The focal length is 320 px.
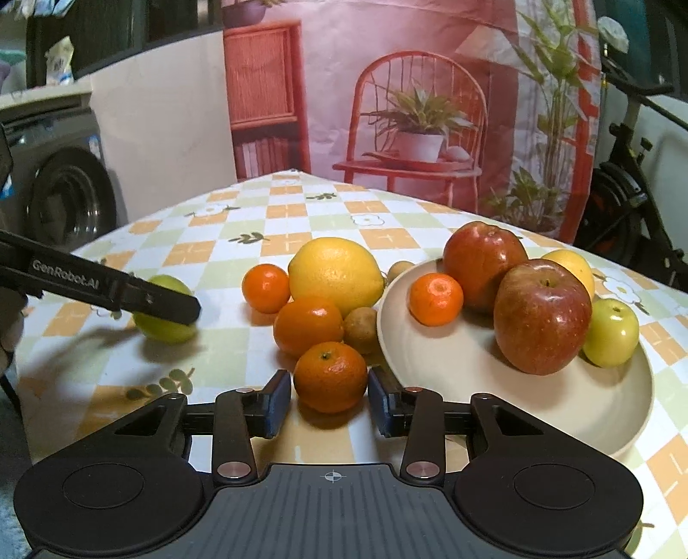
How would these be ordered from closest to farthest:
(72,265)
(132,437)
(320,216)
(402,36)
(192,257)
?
(132,437) → (72,265) → (192,257) → (320,216) → (402,36)

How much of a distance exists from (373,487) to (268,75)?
0.891 m

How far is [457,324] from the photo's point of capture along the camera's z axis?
0.206 metres

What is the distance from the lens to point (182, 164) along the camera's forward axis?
41.85 inches

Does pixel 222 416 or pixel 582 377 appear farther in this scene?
pixel 582 377

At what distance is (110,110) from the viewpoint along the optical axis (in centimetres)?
87.7

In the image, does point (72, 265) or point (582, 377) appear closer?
point (72, 265)

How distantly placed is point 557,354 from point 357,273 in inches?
5.02

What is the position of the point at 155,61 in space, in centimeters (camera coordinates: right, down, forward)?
(-64.6, -88.7, 80.9)

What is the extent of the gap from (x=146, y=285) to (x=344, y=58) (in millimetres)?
810

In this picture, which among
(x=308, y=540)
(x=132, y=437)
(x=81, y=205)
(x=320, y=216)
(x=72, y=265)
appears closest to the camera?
(x=308, y=540)

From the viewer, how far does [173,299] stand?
6.69 inches

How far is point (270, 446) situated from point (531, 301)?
0.487 feet

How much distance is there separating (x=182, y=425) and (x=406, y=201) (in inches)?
17.47

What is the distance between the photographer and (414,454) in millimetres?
63

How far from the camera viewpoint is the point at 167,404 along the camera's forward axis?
7.9 centimetres

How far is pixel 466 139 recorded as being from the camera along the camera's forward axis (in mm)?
791

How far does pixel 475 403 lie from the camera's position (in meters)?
0.083

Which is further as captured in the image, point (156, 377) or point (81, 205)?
point (81, 205)

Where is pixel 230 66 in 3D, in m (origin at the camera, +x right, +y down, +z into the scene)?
(-0.259, -0.613, 0.646)

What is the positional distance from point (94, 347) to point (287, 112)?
758 mm

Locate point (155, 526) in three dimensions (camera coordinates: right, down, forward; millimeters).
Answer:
(-28, 37, 37)

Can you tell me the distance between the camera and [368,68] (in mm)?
675
